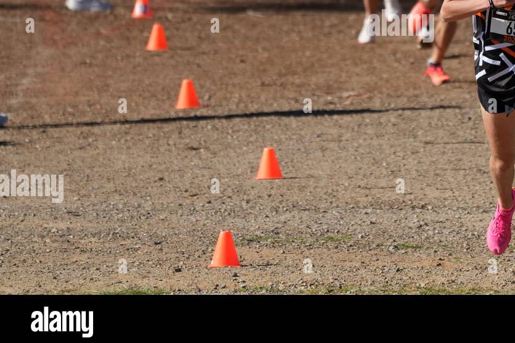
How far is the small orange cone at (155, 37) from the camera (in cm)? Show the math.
Edges: (156, 23), (156, 51)
True size ≈ 25.4 cm
Size in the image = 51 - 23 = 28 px
Focal length ≈ 1420 px
Distance from the camera = focal length · true size / size in the image = 1420 · 25.4 / 28 = 1288.1 cm
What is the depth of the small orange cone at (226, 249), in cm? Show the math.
Edges: (224, 230), (224, 267)
True size ≈ 18.3 cm
Size in the image = 267 - 230 = 37 px
Distance from the camera = focal length · true size / size in the image = 1420 · 18.3 / 37 = 702.3 cm
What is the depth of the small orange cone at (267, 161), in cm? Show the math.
Edges: (269, 147), (269, 179)
True size ≈ 20.4 cm
Size in the image = 179 - 147 = 32 px
Distance from the camera = focal length · true size / size in the image = 1420 · 20.4 / 32 = 905.2 cm
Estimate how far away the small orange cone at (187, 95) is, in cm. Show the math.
Edges: (187, 78), (187, 109)
True size ≈ 23.3 cm
Size in the image = 109 - 78 = 31 px
Distance from the camera = focal length · true size / size in the image = 1420 · 23.3 / 31 = 1067.3 cm
